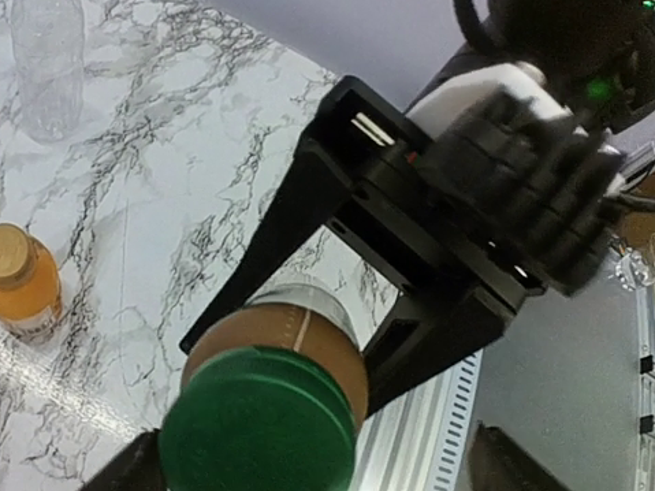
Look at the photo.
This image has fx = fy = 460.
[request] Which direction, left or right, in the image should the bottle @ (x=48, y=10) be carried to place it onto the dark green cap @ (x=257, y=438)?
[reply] right
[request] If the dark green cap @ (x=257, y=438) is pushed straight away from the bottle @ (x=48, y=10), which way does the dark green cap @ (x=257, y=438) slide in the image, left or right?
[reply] right
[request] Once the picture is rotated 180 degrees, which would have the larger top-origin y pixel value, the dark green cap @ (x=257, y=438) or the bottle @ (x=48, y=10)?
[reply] the bottle
